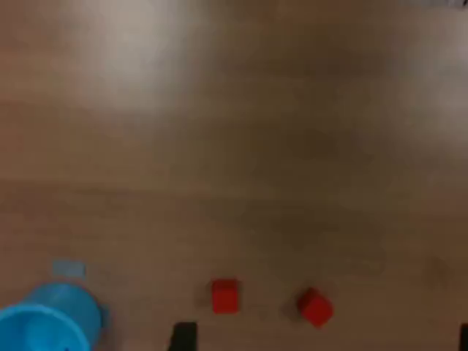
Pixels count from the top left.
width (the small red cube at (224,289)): 2.5 centimeters
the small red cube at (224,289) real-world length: 3.5 centimeters
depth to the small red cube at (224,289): 43.8 centimeters
